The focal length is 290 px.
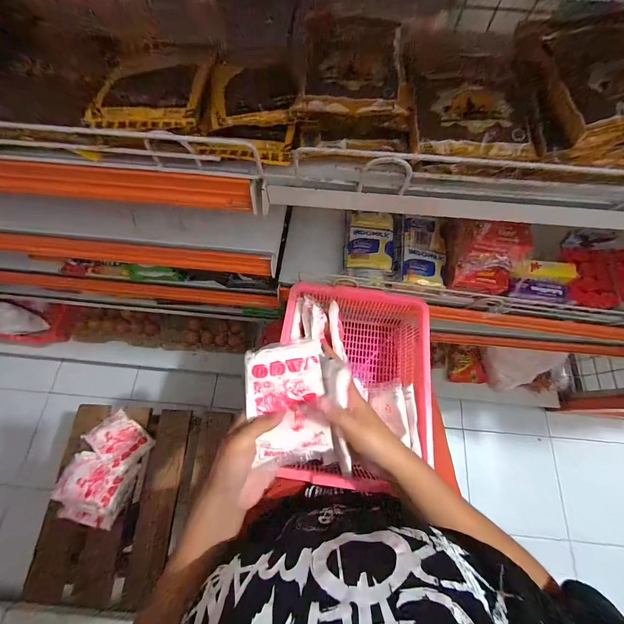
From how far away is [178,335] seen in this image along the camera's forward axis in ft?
3.325

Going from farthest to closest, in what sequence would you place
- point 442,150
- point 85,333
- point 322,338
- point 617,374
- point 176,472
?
point 85,333 → point 617,374 → point 176,472 → point 322,338 → point 442,150

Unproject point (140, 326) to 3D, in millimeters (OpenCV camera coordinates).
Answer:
(-596, 50, 993)

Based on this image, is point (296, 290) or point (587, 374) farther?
point (587, 374)

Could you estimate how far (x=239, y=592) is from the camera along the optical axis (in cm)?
21.9

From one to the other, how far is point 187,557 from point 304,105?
42.3 centimetres

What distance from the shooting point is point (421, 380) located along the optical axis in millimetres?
439

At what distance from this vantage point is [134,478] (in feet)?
1.986

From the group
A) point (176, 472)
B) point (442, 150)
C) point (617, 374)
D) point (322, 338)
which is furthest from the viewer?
point (617, 374)

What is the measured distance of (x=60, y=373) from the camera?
3.480 ft

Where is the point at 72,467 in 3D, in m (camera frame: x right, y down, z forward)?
(-0.482, 0.313, 0.575)

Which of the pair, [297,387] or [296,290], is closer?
[297,387]

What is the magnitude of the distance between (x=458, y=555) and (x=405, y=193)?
0.325m

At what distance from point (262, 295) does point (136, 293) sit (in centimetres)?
30.0

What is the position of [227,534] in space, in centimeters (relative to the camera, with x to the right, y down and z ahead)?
(-8.3, 21.8, 27.9)

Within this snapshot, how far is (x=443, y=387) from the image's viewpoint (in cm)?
99.5

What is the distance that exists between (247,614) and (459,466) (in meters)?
1.068

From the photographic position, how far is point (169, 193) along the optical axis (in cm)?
31.3

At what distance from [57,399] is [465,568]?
4.422ft

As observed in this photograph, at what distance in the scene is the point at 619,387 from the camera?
0.844m

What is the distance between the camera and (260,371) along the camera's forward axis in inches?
12.30

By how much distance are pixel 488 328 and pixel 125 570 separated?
2.992ft
